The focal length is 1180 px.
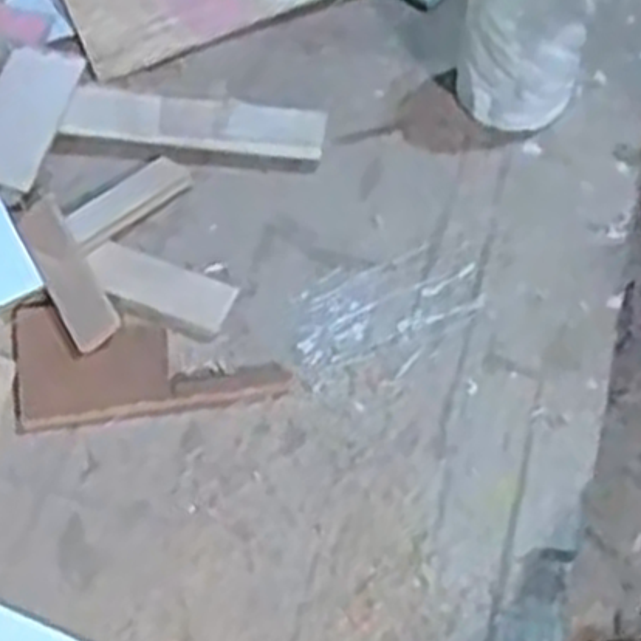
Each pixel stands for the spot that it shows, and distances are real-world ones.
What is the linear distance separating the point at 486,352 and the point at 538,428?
0.151 feet

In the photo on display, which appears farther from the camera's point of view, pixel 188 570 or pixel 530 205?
pixel 530 205

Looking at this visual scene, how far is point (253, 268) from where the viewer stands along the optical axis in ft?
2.026

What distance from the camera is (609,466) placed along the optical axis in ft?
3.900

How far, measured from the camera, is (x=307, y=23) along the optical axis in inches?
28.21

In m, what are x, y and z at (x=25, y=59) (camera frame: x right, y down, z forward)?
(-0.166, -0.147, 0.654)

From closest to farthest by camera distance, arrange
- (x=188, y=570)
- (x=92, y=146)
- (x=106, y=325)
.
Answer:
(x=188, y=570), (x=106, y=325), (x=92, y=146)

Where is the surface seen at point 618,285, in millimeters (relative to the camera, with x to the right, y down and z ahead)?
(151, -18, 616)

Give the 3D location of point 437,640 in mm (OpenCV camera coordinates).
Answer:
(50, 137, 516)

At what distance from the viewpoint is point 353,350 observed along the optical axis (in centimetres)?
59.2

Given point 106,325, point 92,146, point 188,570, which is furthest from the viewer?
point 92,146

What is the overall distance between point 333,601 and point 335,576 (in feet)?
0.039

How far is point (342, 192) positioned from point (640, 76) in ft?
0.624

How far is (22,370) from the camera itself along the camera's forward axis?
57.4 cm

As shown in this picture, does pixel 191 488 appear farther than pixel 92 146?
No

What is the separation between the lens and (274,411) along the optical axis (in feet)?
1.877

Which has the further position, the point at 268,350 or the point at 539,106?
the point at 539,106

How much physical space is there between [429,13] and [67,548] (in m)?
0.396

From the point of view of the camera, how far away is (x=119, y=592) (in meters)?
0.526

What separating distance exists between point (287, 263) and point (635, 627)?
0.659 m

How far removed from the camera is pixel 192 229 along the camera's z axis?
631 mm

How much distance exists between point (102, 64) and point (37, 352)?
0.196 m

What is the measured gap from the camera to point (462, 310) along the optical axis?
607 millimetres
